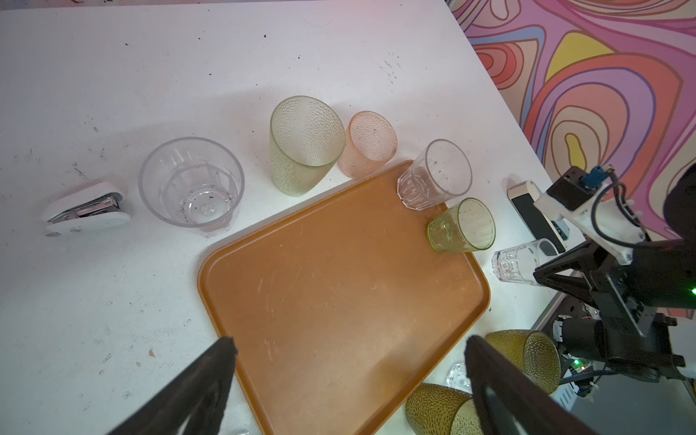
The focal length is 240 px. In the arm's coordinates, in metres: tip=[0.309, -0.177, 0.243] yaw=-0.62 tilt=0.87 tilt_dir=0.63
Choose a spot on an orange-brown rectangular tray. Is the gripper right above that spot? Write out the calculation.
Orange-brown rectangular tray: at (342, 305)
Going straight down, the gripper lands at: (279, 323)
Error right in the picture ~ 0.078 m
Error up in the picture ~ 0.019 m
Picture right, in the arm's axes = (cos(yaw), sin(yaw)) = (cos(-0.62), sin(-0.62)) = (0.814, -0.581)
Picture up, in the arm's axes = (-sin(yaw), cos(yaw)) = (0.581, 0.814)
Move = error right * picture right + error up * picture up = 0.078 * (0.814, -0.581) + 0.019 * (0.581, 0.814) = (0.075, -0.030) m
Target = tip + move = (0.309, -0.177) + (0.075, -0.030) = (0.384, -0.207) m
Distance to move = sqrt(0.075**2 + (-0.030)**2) = 0.081 m
Lined up (within 0.02 m)? 0.081 >= 0.02, so no
